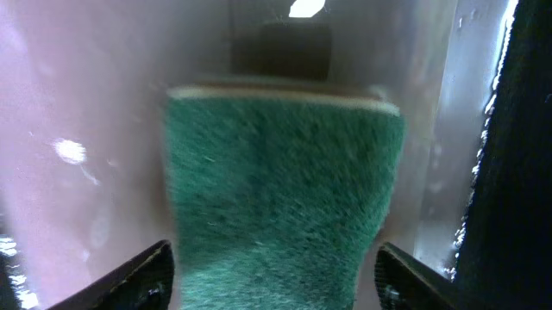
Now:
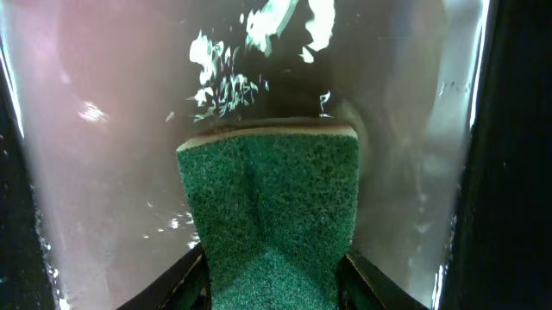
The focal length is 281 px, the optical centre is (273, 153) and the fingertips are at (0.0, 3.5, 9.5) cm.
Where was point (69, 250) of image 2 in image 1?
[26, 220]
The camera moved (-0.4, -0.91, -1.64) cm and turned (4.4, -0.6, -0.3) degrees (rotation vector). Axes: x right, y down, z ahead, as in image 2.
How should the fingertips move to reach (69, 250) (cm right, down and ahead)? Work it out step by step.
Match in image 1: (26, 220)
Lens distortion: small
Without the rotation = (26, 220) rotated by (-4.4, 0.6, 0.3) degrees = (26, 241)
Parallax in x = 26 − 69 = -43 px
Pixels from centre = 26 − 273 = -247 px
Depth = (focal length × move right − pixels from centre × move ahead) ÷ parallax = (281 × (-0.4) − (-247) × (-1.64)) ÷ (-43) = (-112.4 − 405.08) ÷ (-43) = -517.48 ÷ (-43) = 12.0 cm
Right of the camera = (x − centre x) × depth ÷ focal length = (69 − 273) × 12.0 ÷ 281 = -8.7 cm
Down from the camera = (y − centre y) × depth ÷ focal length = (250 − 153) × 12.0 ÷ 281 = 4.1 cm
Offset = (right, down, depth) − fingertips = (-8.7, 4.1, 12.0) − (0.0, 3.5, 9.5) = (-8.7, 0.6, 2.5) cm
Is that point where the fingertips would close? no
